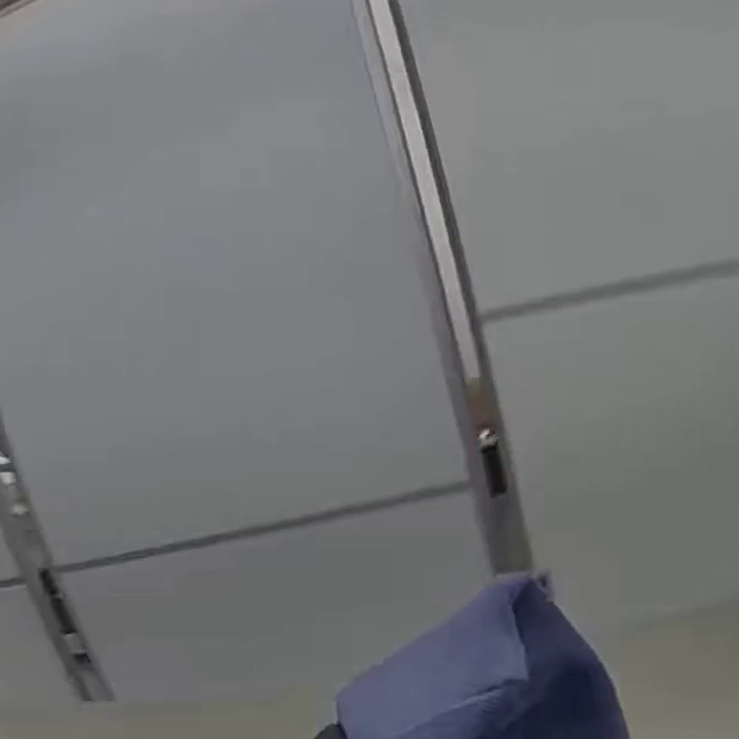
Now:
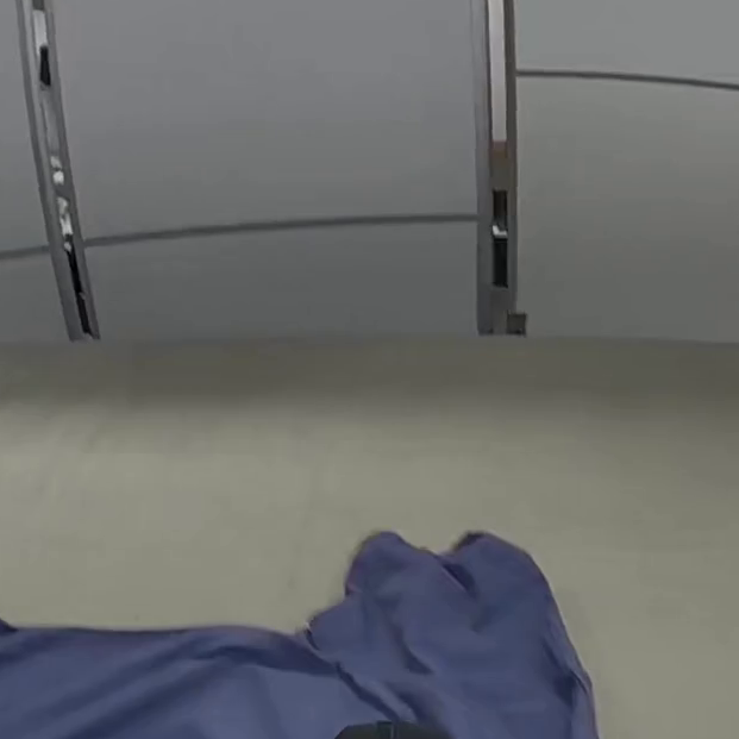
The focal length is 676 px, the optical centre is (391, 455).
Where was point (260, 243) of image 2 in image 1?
[240, 550]
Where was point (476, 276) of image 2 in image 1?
[481, 551]
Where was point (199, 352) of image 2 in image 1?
[193, 725]
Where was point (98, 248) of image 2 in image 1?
[75, 573]
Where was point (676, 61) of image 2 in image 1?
[648, 254]
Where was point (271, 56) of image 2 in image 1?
[210, 346]
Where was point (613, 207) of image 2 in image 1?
[615, 435]
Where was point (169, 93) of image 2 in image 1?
[110, 401]
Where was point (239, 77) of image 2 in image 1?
[181, 375]
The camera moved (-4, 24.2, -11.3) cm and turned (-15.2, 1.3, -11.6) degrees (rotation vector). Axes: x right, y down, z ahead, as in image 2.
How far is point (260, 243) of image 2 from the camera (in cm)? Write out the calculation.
Match in image 1: (240, 550)
Lens distortion: too large to triangulate
Depth ≈ 144.5 cm
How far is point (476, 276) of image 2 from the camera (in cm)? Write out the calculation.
Match in image 1: (481, 551)
Lens distortion: small
With the camera's turn undone = (481, 551) rotated by (15.2, -1.3, 11.6) degrees = (462, 386)
Shift in y = 386 − 276 = 110 px
Pixels from centre = 386 − 455 = -69 px
Depth = (focal length × move down − pixels from centre × move ahead) ÷ shift = (676 × 24.2 − (-69) × (-11.3)) ÷ 110 = (16359.2 − 779.7) ÷ 110 = 15579.5 ÷ 110 = 141.6 cm
